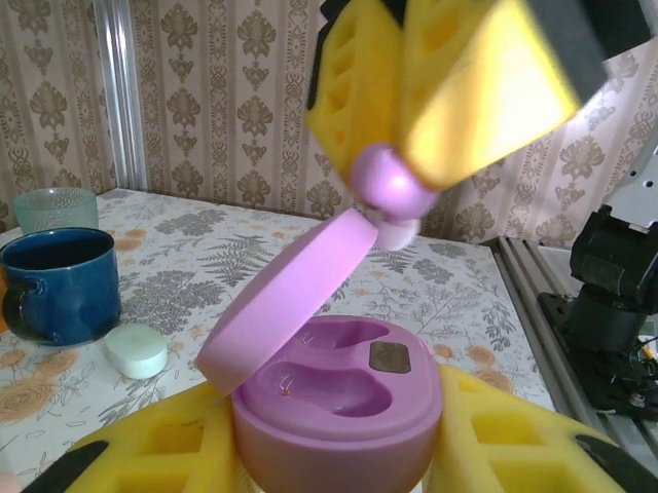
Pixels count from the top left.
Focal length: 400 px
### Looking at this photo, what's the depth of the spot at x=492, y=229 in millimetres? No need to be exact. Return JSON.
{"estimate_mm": 726}

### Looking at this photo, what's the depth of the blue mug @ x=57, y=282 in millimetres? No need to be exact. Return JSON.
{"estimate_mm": 330}

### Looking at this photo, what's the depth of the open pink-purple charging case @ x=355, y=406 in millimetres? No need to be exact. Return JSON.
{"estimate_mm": 73}

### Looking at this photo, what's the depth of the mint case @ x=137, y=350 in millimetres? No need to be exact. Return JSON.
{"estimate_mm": 335}

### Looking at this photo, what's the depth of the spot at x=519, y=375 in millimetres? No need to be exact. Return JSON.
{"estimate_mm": 391}

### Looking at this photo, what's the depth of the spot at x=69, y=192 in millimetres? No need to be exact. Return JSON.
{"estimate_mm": 464}

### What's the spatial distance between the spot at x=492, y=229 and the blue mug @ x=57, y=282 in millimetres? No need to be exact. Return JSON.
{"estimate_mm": 657}

